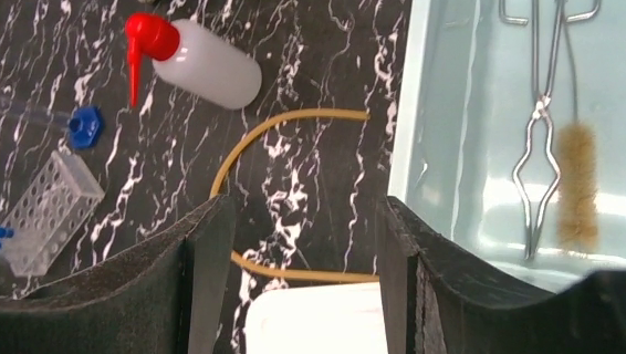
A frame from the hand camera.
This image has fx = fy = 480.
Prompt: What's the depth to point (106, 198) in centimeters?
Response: about 57.2 cm

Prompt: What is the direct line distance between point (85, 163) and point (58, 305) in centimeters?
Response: about 58.8 cm

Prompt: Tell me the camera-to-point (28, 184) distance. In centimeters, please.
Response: about 64.2 cm

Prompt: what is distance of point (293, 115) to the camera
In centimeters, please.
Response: about 46.7 cm

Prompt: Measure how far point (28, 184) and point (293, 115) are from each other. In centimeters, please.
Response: about 40.4 cm

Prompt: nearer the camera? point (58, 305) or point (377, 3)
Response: point (58, 305)

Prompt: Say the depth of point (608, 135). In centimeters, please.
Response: about 34.1 cm

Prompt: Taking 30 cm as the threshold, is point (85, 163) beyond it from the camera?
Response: yes

